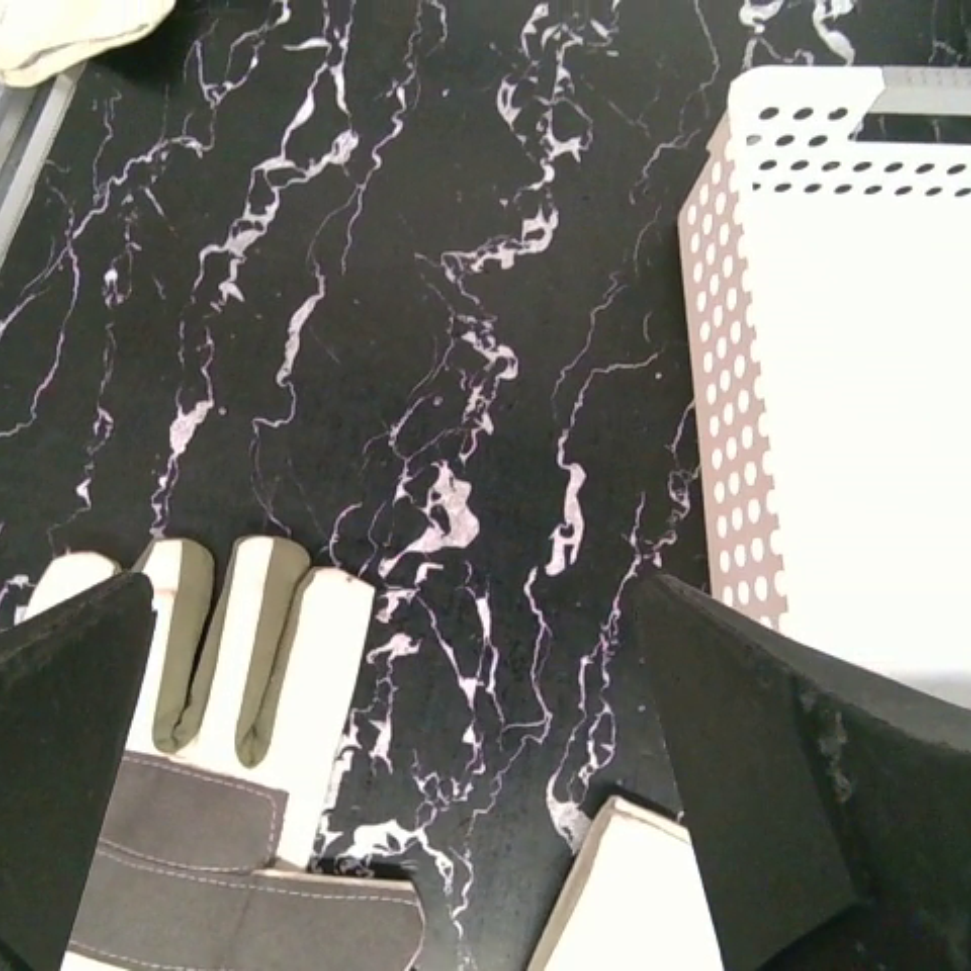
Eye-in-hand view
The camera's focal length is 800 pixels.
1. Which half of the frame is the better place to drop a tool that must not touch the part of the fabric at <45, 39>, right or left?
right
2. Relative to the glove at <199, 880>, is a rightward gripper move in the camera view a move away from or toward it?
away from
